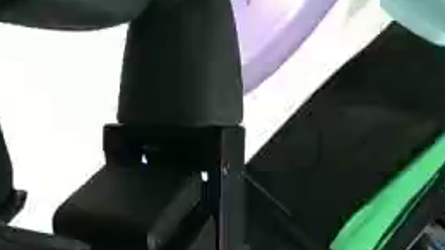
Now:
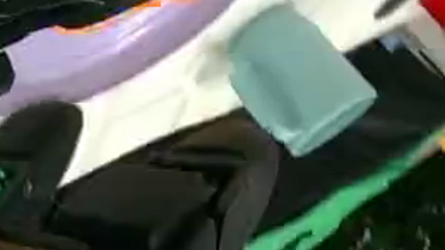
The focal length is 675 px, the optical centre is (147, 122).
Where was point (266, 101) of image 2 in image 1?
[420, 13]
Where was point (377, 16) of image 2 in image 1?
out of view
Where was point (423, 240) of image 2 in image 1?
out of view
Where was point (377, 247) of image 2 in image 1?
out of view
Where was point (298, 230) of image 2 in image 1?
out of view
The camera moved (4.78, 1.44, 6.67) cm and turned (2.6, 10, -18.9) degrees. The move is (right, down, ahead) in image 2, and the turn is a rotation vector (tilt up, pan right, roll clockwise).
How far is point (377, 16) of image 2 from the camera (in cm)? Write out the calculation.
Same point in image 1: out of view, so can't triangulate
Depth ≈ 70.9 cm
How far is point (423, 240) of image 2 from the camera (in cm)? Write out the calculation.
Same point in image 1: out of view, so can't triangulate
Depth ≈ 403.3 cm
